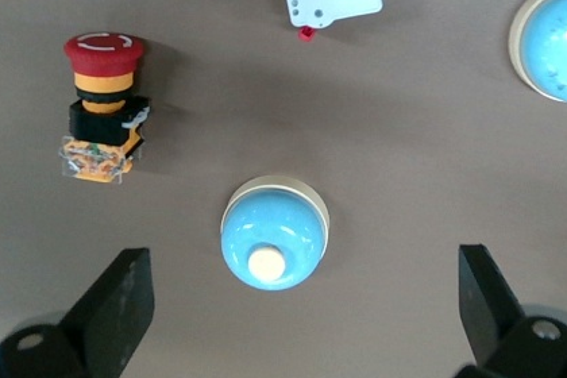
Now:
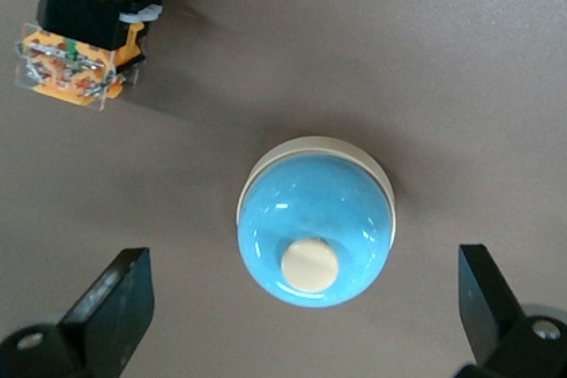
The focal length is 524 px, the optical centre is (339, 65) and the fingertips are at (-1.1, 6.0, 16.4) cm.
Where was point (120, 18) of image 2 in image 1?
[122, 125]
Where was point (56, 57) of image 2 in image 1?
[86, 154]
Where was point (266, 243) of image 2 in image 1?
[239, 252]
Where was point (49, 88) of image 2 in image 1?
[85, 174]
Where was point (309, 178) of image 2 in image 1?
[261, 207]
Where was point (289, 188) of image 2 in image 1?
[249, 215]
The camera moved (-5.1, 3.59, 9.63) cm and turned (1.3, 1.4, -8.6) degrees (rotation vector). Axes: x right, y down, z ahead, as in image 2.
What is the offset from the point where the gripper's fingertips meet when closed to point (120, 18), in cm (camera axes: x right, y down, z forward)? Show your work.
Same point in image 1: (122, 125)
Lens distortion: small
With the camera's turn undone = (122, 125) rotated by (-1.3, -1.4, 8.6) degrees = (99, 103)
Parallax in y = 103 − 18 = 85 px
Pixels from centre = 103 − 65 = 38 px
Depth = (focal length × move down − pixels from centre × move ahead) / parallax = (524 × 3.59 − 38 × 9.63) / 85 = (1881.16 − 365.94) / 85 = 1515.22 / 85 = 17.8 cm
Right of the camera = (x − centre x) × depth / focal length = (120 − 339) × 17.8 / 524 = -7.4 cm
Down from the camera = (y − centre y) × depth / focal length = (18 − 65) × 17.8 / 524 = -1.6 cm
From the fingertips = (right, down, depth) − fingertips = (-7.4, -1.6, 17.8) − (-1.1, 6.0, 16.4) = (-6.3, -7.6, 1.4) cm
Is that point where the fingertips would close? no
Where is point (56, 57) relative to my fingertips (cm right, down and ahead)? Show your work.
Same point in image 1: (86, 154)
Lens distortion: small
With the camera's turn undone = (86, 154) rotated by (-1.3, -1.4, 8.6) degrees = (58, 127)
Parallax in y = 127 − 57 = 70 px
Pixels from centre = 127 − 65 = 62 px
Depth = (focal length × move down − pixels from centre × move ahead) / parallax = (524 × 3.59 − 62 × 9.63) / 70 = (1881.16 − 597.06) / 70 = 1284.1 / 70 = 18.3 cm
Right of the camera = (x − centre x) × depth / focal length = (56 − 339) × 18.3 / 524 = -9.9 cm
Down from the camera = (y − centre y) × depth / focal length = (57 − 65) × 18.3 / 524 = -0.3 cm
From the fingertips = (right, down, depth) − fingertips = (-9.9, -0.3, 18.3) − (-1.1, 6.0, 16.4) = (-8.8, -6.3, 1.9) cm
Is that point where the fingertips would close? no
